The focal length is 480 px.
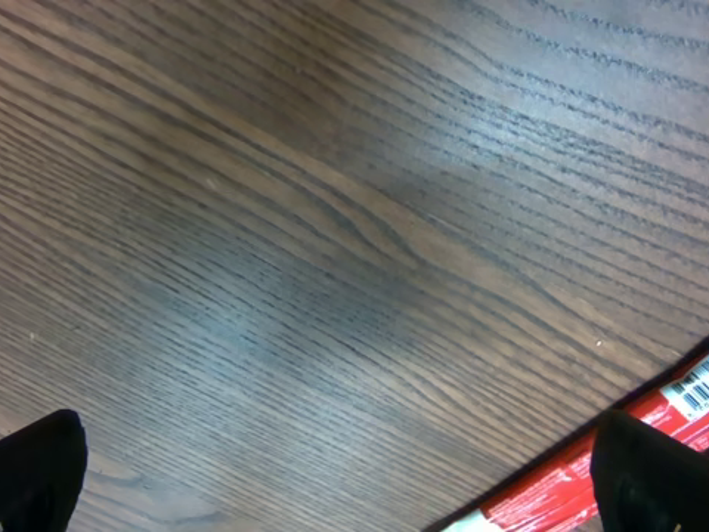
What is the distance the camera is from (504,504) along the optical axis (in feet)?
0.64

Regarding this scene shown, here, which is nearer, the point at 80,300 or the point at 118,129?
the point at 118,129

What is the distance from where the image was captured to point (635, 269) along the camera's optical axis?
0.17 metres

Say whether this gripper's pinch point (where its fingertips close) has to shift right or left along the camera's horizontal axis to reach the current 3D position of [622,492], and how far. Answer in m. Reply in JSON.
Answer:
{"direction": "right", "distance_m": 0.049}

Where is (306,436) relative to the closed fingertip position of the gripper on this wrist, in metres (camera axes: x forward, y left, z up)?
(0.102, 0.014, -0.036)

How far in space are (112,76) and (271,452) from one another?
0.15 meters

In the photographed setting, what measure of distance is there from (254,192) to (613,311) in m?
0.13

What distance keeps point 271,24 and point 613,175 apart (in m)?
0.12

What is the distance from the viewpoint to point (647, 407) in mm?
178

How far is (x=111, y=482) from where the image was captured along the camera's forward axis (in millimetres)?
211

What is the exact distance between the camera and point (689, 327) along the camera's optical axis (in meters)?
0.17

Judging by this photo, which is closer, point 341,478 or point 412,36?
point 412,36

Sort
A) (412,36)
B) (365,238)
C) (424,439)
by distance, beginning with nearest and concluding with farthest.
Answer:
1. (412,36)
2. (365,238)
3. (424,439)

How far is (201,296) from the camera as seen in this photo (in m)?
0.18

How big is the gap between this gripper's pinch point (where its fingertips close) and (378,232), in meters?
0.09

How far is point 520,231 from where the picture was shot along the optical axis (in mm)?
163

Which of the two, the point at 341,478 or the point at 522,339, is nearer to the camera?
the point at 522,339

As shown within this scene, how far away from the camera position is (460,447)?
0.20 metres

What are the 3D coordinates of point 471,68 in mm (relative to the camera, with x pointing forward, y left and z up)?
(147, -35, 60)

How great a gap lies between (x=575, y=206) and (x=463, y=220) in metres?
0.04

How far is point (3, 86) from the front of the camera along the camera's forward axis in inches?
5.98

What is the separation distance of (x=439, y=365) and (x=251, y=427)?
81mm

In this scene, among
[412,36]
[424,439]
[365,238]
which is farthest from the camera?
[424,439]

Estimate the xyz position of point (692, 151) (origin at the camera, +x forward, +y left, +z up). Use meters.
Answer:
(0.153, -0.105, 0.036)

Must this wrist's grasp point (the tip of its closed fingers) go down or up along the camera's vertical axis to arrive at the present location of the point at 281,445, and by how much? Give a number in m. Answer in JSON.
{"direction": "down", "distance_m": 0.041}

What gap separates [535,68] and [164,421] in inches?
7.49

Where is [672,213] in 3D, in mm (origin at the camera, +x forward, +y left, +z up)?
(160, -103, 17)
